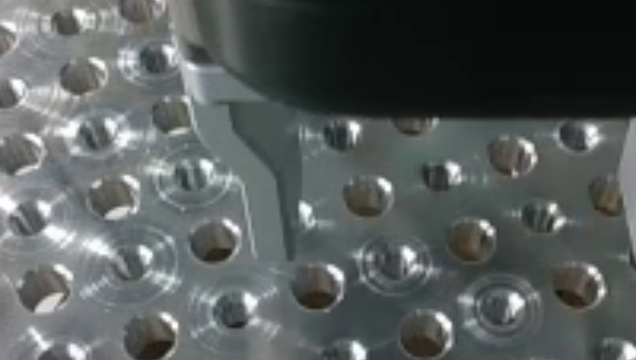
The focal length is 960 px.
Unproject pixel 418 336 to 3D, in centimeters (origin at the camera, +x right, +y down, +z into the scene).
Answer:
(1.7, 2.6, 16.1)

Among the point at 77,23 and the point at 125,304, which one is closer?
the point at 125,304

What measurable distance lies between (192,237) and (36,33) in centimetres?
5.7

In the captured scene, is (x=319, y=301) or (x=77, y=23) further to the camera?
(x=77, y=23)

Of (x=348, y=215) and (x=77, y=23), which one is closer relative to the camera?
(x=348, y=215)

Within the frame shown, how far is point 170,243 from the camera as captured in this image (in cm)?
17.0

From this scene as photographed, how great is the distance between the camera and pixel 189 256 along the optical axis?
0.168m

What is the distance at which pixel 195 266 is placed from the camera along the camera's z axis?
0.167m

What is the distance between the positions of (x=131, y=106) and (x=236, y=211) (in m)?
0.031

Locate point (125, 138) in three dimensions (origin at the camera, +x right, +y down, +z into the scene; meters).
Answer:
(-0.035, -0.008, 0.182)

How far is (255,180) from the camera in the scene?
150 mm

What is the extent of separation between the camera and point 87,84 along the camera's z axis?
0.190 metres

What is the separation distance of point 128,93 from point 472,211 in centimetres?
6.9

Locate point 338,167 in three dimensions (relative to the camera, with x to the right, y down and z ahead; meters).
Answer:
(0.004, -0.002, 0.178)

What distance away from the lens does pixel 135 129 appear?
0.183 meters

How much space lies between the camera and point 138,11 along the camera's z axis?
0.200 m

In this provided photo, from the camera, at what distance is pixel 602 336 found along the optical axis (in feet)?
0.519

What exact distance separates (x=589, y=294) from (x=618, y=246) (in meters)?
0.010

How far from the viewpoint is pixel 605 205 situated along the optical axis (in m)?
0.177

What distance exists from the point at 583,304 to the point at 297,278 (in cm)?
5.0

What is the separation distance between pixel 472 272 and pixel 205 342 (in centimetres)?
4.7
